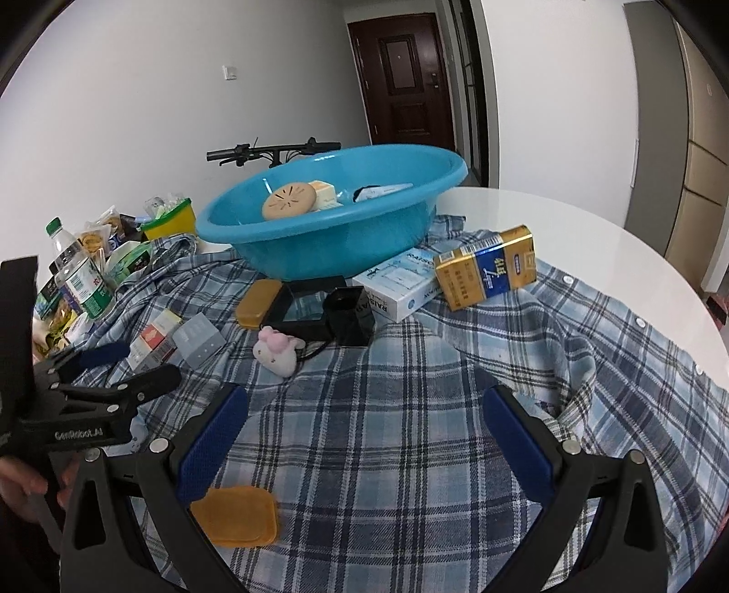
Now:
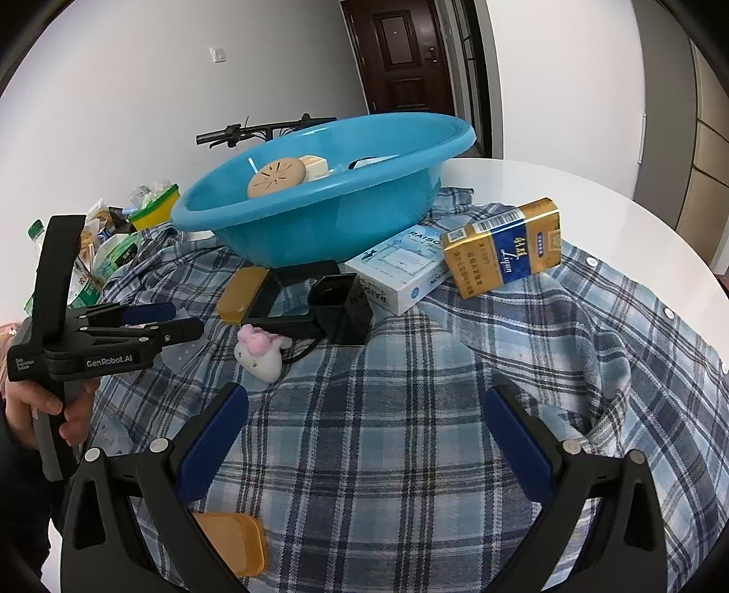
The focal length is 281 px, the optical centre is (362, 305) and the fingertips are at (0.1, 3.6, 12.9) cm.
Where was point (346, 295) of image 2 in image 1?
[355, 304]
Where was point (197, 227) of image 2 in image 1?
[221, 239]
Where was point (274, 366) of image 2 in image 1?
[290, 362]
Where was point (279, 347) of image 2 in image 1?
[295, 347]
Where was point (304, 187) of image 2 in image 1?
[318, 214]
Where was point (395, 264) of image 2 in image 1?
[395, 280]
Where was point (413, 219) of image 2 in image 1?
[412, 242]
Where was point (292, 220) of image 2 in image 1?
[306, 241]
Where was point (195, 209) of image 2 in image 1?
[218, 224]
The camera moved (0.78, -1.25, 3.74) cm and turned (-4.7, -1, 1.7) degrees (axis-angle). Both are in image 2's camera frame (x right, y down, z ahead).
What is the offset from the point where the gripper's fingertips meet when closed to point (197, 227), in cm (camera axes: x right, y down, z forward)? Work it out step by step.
Same point in image 1: (221, 239)
Lens distortion: too large to triangulate
Depth ≈ 17.7 cm
Right of the camera ≈ -12.3 cm
Down from the camera ≈ -5.8 cm
Offset = (right, down, depth) - fingertips = (-12.3, -5.8, 17.7) - (0.1, 3.6, 12.9) = (-12.4, -9.4, 4.8) cm
If I closed now, would that point be between the fingertips? no
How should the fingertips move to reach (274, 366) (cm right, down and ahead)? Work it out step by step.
Same point in image 1: (290, 362)
Lens distortion: small
With the camera's turn undone = (290, 362) rotated by (4.7, 1, -1.7) degrees = (297, 340)
Disparity in y = 340 - 366 = -26 px
Pixels from centre = 340 - 305 = 35 px
Depth = (focal length * move down - pixels from centre * move ahead) / disparity = (281 * (-1.25) - 35 * 3.74) / (-26) = (-351.25 - 130.9) / (-26) = -482.15 / (-26) = 18.5 cm
Right of the camera ≈ -6.2 cm
Down from the camera ≈ 4.3 cm
Offset = (right, down, depth) - fingertips = (-6.2, 4.3, 18.5) - (0.1, 3.6, 12.9) = (-6.3, 0.7, 5.6) cm
If I closed now, would that point be between the fingertips? no
